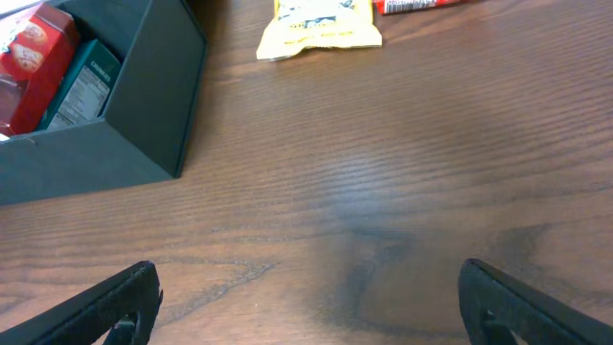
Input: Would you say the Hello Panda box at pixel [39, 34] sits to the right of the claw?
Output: No
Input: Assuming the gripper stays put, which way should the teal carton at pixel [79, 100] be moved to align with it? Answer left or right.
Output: Right
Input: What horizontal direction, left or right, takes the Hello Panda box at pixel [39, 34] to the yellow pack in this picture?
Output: Right
